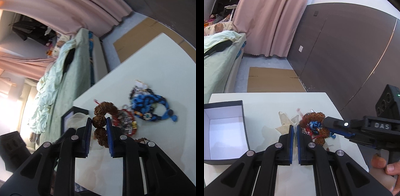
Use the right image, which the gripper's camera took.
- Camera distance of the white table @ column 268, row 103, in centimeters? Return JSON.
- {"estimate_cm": 25.3}
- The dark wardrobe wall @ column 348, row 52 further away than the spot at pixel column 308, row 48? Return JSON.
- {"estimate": false}
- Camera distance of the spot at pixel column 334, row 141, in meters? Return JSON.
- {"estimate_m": 0.241}
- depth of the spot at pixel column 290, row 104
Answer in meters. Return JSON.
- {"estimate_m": 0.284}
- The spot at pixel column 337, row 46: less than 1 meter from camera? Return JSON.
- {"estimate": true}
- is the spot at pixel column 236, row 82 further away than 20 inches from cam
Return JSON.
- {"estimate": true}
